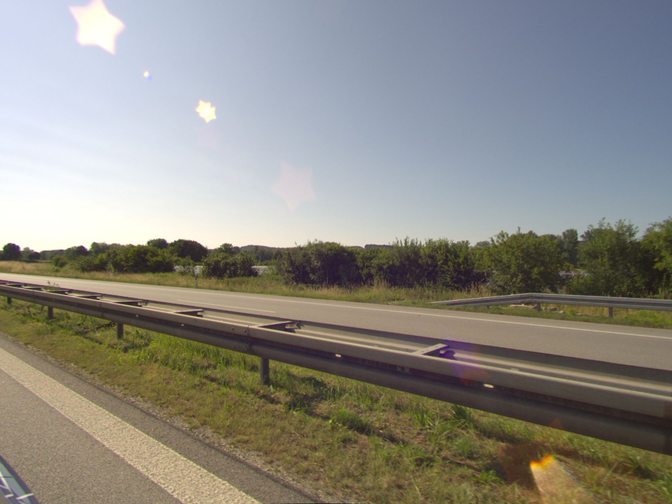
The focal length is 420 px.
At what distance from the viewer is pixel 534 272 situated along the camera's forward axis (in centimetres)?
2197

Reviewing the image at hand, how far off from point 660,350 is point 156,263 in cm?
5234

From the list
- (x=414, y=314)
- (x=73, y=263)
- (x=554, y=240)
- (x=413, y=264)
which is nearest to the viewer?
(x=414, y=314)

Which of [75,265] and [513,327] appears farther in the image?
[75,265]

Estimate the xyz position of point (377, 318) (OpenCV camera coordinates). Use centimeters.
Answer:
(121, 188, 1226)

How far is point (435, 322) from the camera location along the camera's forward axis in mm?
11447

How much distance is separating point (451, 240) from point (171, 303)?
63.8ft

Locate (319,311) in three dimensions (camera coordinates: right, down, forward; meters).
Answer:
(-0.57, 1.92, 14.01)

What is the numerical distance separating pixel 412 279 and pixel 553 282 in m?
8.85

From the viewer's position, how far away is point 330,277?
3320 cm

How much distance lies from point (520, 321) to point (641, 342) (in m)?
3.86

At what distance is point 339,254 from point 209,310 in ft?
66.3

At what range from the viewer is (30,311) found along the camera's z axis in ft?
38.4

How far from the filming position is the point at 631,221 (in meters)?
20.6

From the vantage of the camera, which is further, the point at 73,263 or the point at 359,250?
the point at 73,263

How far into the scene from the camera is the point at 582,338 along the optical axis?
9.33m

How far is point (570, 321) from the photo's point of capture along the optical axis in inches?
524

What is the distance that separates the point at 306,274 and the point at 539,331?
26621 mm

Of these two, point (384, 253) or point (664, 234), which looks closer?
point (664, 234)

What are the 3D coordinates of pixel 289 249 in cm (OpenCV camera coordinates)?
(-404, -20, 3607)

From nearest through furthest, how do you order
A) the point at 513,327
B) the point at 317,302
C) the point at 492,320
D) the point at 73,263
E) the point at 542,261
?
the point at 513,327 < the point at 492,320 < the point at 317,302 < the point at 542,261 < the point at 73,263

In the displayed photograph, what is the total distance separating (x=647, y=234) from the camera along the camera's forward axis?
69.1 feet

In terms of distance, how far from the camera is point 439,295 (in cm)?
2560
